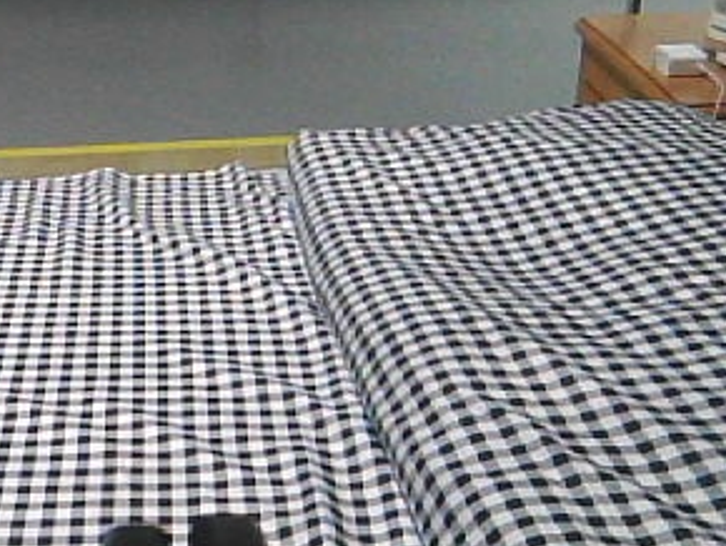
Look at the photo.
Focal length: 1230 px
1. farther from camera: the spot at (166, 181) than the spot at (541, 269)?
(A) Yes
(B) No
A
2. Where along the depth axis is the spot at (38, 409), counting from the camera?
(A) 98.0 centimeters
(B) 49.7 centimeters
(C) 193.2 centimeters
A
3. Does the camera see the spot at (101, 101) from a shorter distance than the spot at (123, 339)?
(A) No
(B) Yes
A
4. Between the spot at (81, 376) and the spot at (101, 101), how far is it?
(A) 533.2 centimeters
(B) 356.5 centimeters
(C) 238.4 centimeters
C
